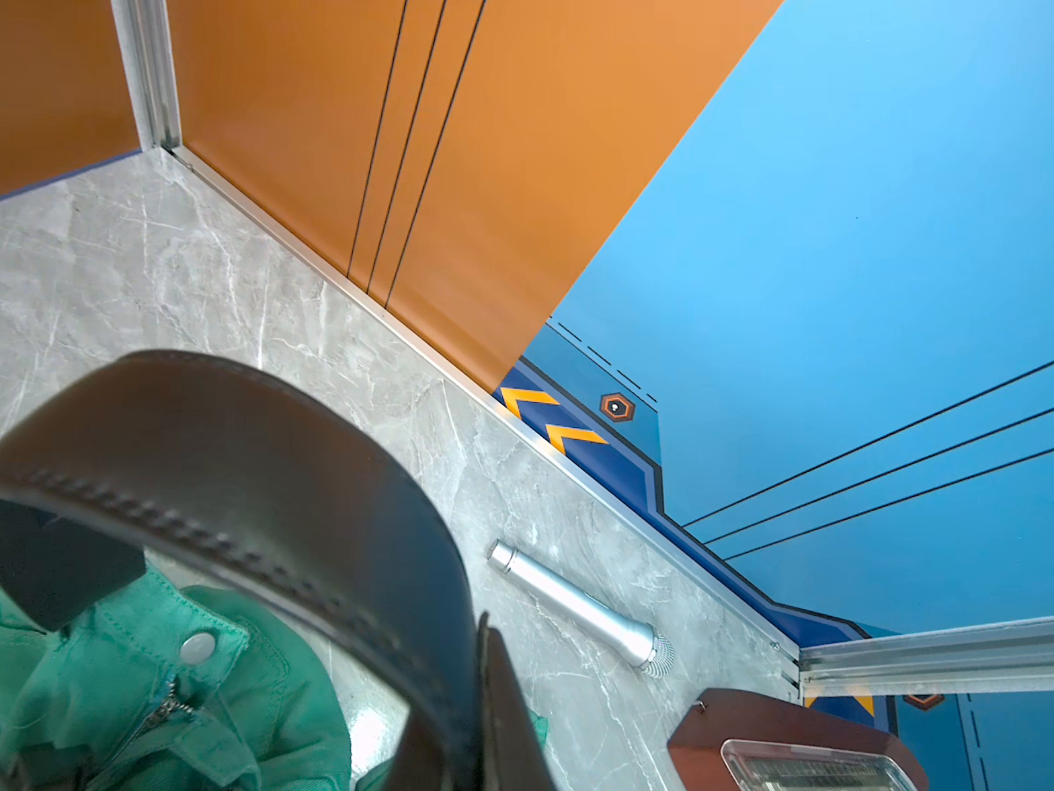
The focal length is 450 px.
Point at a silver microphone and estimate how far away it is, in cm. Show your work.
Position in the image: (632, 637)
Opposite edges: (497, 542), (672, 667)
Apparent span = √((672 - 497)² + (667 - 542)²) = 215 px
True span ≈ 24.7 cm
Distance from the camera = focal length × true span / apparent span = 450 × 24.7 / 215 = 51.7 cm
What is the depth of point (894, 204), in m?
0.341
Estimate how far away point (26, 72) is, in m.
0.514
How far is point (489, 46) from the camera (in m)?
0.409
